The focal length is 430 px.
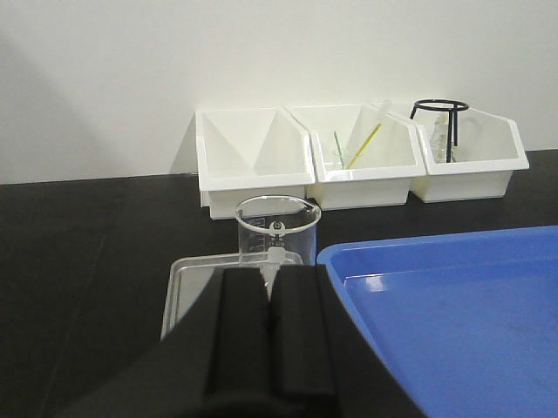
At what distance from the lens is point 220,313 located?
96mm

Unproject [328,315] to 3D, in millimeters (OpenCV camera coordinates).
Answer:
(13, 28, 96)

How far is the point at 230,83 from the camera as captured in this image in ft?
2.409

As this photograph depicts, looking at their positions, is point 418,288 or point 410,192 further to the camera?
point 410,192

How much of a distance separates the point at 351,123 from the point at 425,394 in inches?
21.42

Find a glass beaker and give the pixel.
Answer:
[277,228]

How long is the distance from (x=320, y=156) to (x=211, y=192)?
0.510 feet

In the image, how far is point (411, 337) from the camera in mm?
374

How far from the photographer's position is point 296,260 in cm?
36.3

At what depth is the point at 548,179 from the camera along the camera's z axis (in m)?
0.728

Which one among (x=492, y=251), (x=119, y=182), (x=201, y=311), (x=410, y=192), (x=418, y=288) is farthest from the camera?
(x=119, y=182)

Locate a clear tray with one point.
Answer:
[193,282]

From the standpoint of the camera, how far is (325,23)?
72.6cm

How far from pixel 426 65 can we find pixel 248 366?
810 mm

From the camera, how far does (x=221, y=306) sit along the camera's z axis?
100 mm

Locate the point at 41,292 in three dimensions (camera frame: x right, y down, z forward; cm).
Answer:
(-23.3, 10.3, 44.1)

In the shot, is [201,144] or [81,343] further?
[201,144]

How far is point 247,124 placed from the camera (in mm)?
754

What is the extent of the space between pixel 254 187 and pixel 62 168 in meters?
0.382
